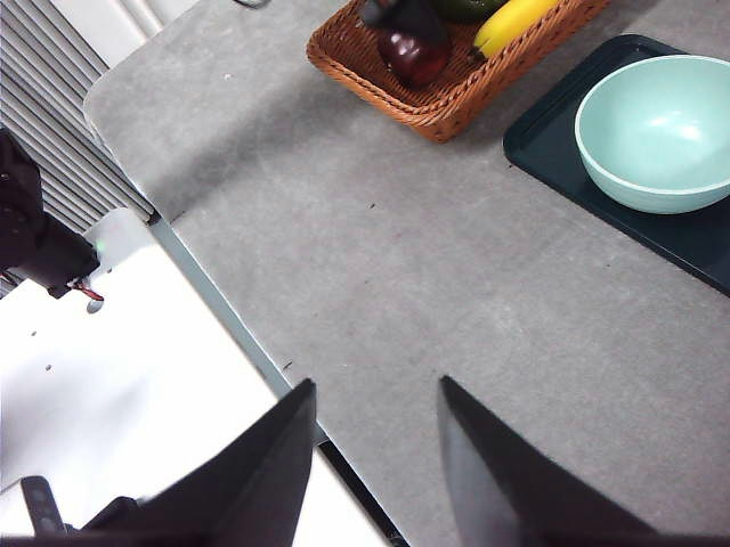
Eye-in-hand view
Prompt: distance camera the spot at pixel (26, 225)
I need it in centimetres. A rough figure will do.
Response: Looks like 43 centimetres.

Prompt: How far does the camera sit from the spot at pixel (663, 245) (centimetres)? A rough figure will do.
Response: Its depth is about 35 centimetres.

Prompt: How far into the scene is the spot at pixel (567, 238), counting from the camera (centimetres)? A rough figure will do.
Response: It's roughly 38 centimetres from the lens.

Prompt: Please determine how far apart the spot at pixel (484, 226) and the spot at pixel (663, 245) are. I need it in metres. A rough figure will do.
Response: Close to 0.13 metres.

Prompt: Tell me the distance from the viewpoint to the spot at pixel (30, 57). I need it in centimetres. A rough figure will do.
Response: Around 119 centimetres.

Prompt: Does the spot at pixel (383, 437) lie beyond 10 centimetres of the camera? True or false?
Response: true

